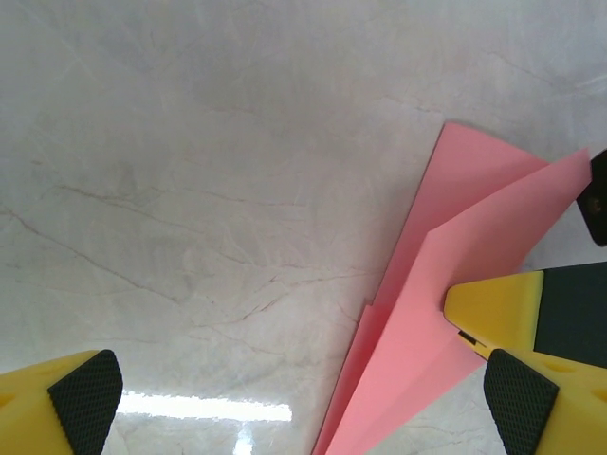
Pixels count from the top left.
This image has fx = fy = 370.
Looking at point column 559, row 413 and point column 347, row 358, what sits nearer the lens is point column 559, row 413.
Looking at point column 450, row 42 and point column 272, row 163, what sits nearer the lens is point column 272, row 163.
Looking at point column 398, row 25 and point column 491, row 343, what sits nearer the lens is point column 491, row 343.
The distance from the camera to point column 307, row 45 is 15.2 cm.
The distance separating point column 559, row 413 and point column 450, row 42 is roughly 17.7 cm.
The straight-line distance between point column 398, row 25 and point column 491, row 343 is 14.5 cm.
